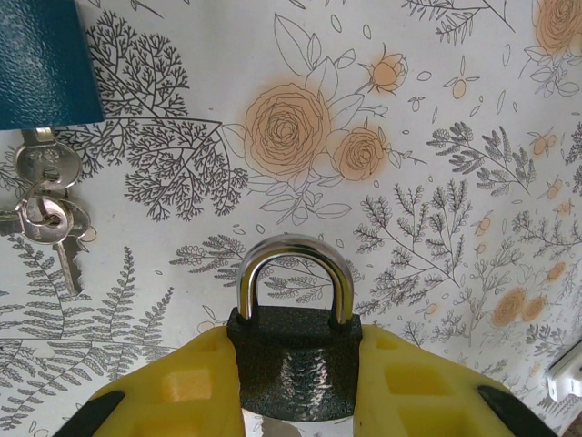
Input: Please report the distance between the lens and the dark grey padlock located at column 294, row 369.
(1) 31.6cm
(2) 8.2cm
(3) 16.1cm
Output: (2) 8.2cm
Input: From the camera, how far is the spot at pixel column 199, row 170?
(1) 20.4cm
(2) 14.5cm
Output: (2) 14.5cm
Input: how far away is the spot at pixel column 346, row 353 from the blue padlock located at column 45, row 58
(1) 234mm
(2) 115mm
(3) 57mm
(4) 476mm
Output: (2) 115mm
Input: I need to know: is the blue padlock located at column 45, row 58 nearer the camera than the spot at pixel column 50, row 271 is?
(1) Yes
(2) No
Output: (1) Yes
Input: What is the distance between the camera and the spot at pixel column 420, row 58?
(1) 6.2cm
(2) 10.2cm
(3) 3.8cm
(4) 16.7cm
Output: (4) 16.7cm
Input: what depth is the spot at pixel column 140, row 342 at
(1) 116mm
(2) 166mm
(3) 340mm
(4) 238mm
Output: (2) 166mm
